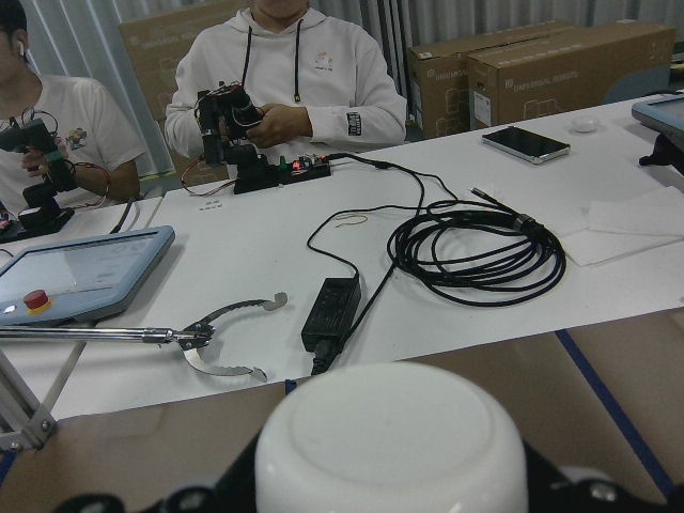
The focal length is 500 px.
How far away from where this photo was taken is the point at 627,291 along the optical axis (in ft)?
1.85

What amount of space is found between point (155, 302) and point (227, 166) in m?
0.43

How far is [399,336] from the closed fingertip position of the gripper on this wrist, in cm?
41.3

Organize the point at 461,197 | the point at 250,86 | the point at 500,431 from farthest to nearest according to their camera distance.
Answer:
1. the point at 250,86
2. the point at 461,197
3. the point at 500,431

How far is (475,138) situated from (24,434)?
0.89 meters

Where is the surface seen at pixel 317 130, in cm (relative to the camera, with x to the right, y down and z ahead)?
(-6.2, -29.5, 116.7)

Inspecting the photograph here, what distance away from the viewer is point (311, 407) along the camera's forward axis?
0.12 m

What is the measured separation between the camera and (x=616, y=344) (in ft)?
1.33

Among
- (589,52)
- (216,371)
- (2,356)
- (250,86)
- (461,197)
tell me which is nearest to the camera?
(2,356)

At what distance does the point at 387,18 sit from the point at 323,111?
2095 millimetres

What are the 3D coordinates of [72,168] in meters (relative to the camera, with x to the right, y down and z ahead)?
(-0.559, -0.181, 1.020)

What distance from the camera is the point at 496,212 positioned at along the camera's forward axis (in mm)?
723

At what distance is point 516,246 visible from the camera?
2.111 feet

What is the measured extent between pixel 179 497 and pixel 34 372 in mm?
634

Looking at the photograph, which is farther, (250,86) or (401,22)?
(401,22)

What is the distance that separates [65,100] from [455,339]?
1.18 metres

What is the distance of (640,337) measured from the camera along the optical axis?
1.338 ft

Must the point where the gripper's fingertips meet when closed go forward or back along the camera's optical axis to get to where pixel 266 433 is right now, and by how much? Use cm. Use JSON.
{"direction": "back", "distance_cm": 4.5}

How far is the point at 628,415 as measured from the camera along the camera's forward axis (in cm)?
35.2

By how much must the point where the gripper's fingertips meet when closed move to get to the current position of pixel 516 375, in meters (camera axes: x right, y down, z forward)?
(0.126, 0.038, 0.238)

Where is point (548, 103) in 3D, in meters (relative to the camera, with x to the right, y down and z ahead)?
(1.005, -0.754, 2.441)

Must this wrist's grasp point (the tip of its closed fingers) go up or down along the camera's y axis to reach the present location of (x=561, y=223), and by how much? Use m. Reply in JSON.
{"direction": "up", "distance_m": 0.103}

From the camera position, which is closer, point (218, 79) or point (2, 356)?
point (2, 356)

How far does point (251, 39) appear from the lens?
1.24 meters

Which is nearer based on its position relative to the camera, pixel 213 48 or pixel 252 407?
pixel 252 407

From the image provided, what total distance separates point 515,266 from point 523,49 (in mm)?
2272

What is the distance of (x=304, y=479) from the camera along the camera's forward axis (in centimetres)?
10.0
